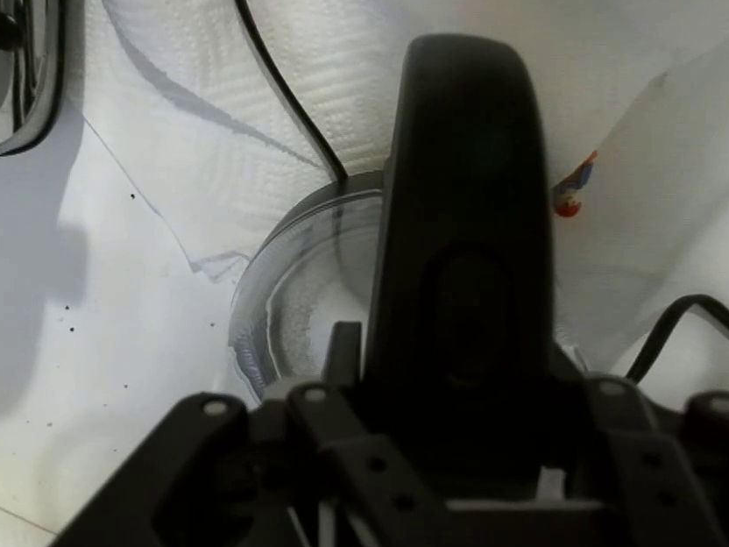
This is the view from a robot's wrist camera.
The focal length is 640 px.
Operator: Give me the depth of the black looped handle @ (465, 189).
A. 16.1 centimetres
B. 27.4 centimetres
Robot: A
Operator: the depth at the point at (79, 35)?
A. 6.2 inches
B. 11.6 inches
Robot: B
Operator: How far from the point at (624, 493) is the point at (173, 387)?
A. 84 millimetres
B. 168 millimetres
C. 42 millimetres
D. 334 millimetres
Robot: D
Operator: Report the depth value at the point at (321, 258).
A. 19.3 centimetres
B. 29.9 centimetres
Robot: B
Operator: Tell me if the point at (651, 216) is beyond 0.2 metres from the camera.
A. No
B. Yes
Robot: B
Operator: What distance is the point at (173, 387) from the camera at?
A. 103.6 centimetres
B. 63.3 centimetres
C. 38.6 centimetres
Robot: C
